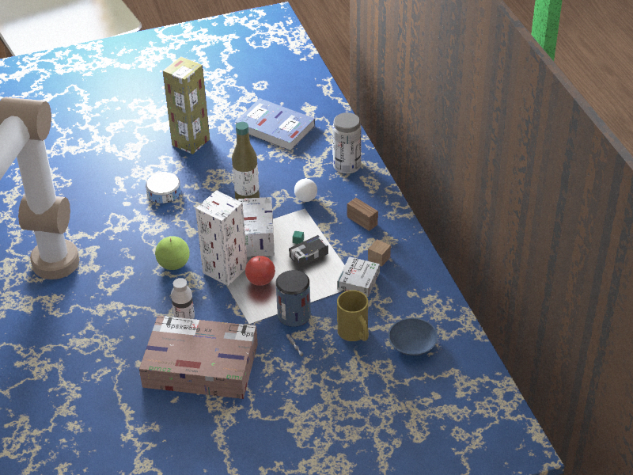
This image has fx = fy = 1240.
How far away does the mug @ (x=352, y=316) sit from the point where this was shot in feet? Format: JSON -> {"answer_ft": 8.7}
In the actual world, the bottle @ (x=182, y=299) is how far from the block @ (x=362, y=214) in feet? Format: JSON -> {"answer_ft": 1.7}
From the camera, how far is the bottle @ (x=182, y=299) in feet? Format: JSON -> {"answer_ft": 8.8}
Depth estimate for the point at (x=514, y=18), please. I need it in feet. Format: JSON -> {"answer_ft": 8.8}
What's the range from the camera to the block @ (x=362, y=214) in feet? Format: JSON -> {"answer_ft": 9.6}
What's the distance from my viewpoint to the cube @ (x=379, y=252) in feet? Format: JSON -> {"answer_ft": 9.3}
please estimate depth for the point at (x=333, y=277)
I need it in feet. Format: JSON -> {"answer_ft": 9.3}
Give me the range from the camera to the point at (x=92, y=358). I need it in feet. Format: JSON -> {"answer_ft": 8.8}
